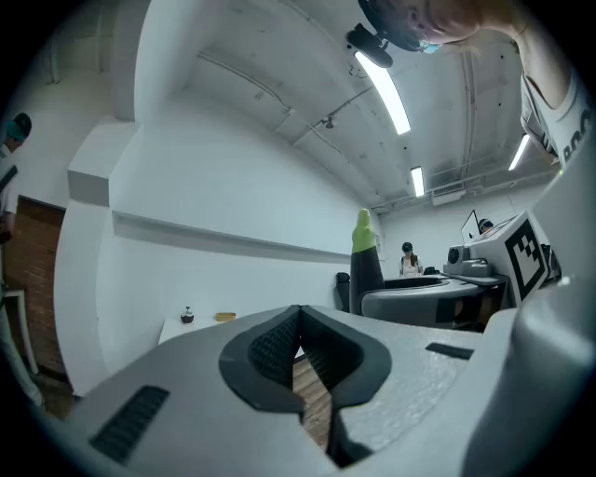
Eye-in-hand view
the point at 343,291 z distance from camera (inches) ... 89.8
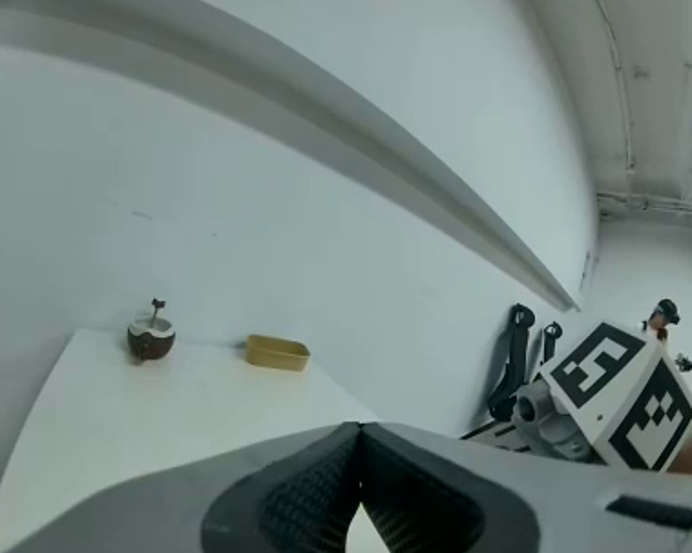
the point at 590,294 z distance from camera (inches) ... 136.8
